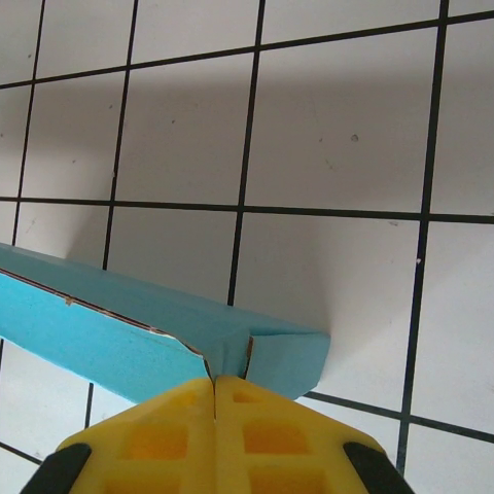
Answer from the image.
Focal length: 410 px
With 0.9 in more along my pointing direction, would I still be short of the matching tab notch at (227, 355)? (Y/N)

N

